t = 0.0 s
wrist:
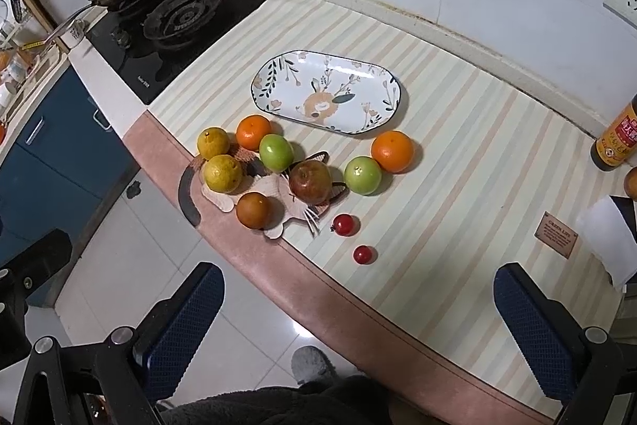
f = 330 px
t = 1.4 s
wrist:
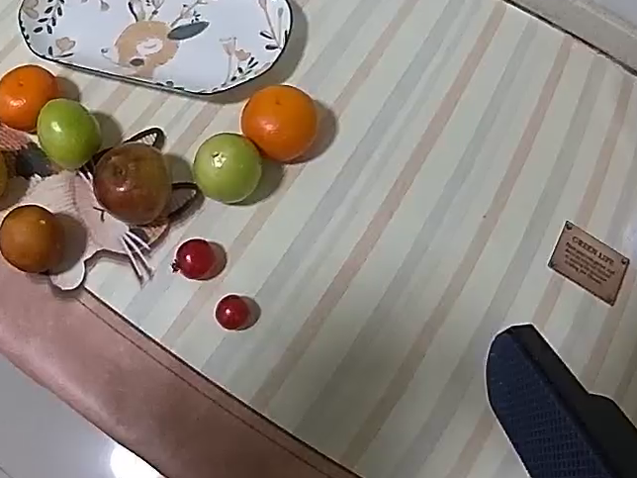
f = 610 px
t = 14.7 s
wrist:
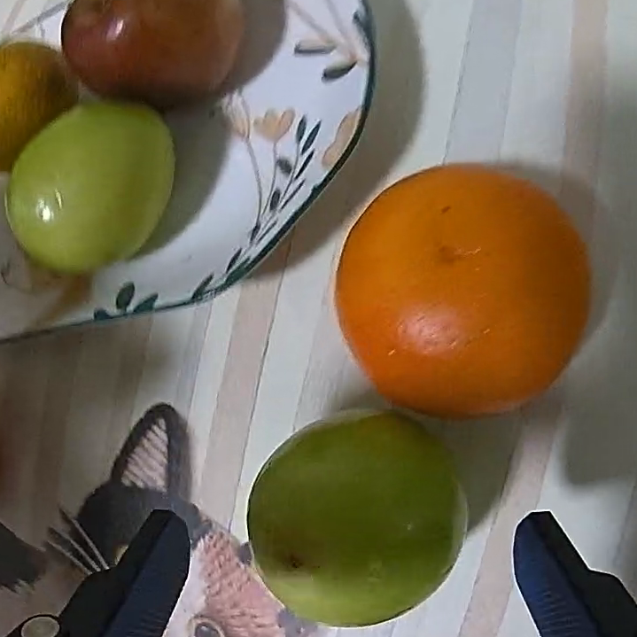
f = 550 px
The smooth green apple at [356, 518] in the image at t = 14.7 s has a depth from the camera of 11.0 centimetres.
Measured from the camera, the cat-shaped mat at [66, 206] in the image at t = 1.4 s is 52.4 centimetres away.
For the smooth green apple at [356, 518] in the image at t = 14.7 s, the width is 5.0 centimetres.
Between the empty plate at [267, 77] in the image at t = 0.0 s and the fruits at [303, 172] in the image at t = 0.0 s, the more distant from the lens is the empty plate.
